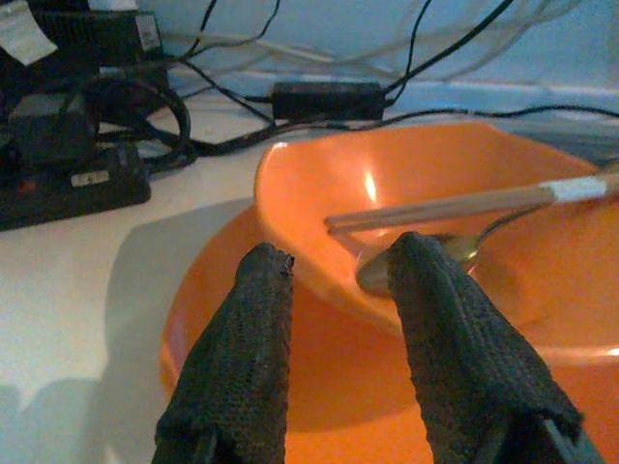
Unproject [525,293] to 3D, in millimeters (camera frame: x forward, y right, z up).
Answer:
(192, 104, -29)

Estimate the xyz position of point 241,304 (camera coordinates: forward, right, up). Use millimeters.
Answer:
(74, -14, -14)

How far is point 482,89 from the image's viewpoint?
47.4 cm

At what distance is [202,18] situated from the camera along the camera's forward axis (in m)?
0.474

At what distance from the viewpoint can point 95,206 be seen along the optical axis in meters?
0.292

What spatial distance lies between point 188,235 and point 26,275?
9.9 cm

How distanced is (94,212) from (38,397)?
15.9cm

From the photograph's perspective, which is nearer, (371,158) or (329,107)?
(371,158)

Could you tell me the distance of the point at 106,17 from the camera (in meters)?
0.401

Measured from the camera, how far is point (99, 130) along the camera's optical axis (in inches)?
15.78

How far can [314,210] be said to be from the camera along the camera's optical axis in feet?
0.716

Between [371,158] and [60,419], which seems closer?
[60,419]

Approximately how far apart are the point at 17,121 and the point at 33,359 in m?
0.153

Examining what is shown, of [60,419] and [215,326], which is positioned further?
[60,419]

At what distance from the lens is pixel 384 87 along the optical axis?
1.532ft

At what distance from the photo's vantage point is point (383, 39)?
0.454 meters

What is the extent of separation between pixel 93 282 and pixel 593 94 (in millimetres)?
557

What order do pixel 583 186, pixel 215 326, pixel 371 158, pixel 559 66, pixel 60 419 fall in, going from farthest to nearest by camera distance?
pixel 559 66
pixel 371 158
pixel 583 186
pixel 60 419
pixel 215 326

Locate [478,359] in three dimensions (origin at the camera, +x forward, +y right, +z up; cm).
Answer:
(6.1, 2.5, -2.0)

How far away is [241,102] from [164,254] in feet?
0.939

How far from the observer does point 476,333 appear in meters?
0.064

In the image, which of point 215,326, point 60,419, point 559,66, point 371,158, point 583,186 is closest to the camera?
point 215,326

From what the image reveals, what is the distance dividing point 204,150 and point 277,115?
0.403 feet
